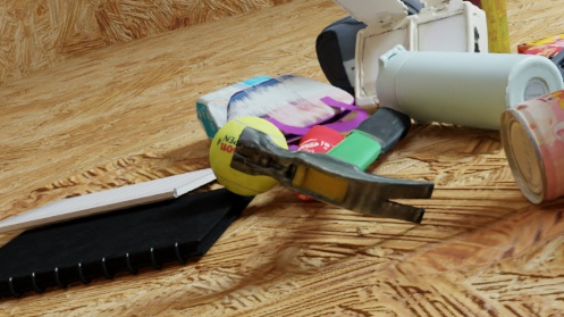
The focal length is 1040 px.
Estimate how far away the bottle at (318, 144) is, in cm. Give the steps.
Edge pixels: (333, 128), (298, 197)
Physical size ≈ 6.3 cm
Size in pixels = √((333 - 298)² + (197 - 128)²) = 77 px
Depth = focal length × physical size / size in pixels = 1040 × 6.3 / 77 = 85.1 cm
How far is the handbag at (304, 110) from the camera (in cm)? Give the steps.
Edge pixels: (226, 109), (365, 116)
Physical size ≈ 13.7 cm
Size in pixels = √((365 - 226)² + (116 - 109)²) = 139 px
Depth = focal length × physical size / size in pixels = 1040 × 13.7 / 139 = 102.5 cm
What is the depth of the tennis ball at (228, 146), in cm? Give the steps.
Edge pixels: (247, 116), (247, 196)
Physical size ≈ 6.6 cm
Size in pixels = 196 - 116 = 80 px
Depth = focal length × physical size / size in pixels = 1040 × 6.6 / 80 = 85.8 cm
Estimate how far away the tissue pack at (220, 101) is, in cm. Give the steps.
Edge pixels: (206, 136), (267, 75)
Physical size ≈ 9.7 cm
Size in pixels = √((267 - 206)² + (136 - 75)²) = 86 px
Depth = focal length × physical size / size in pixels = 1040 × 9.7 / 86 = 117.3 cm
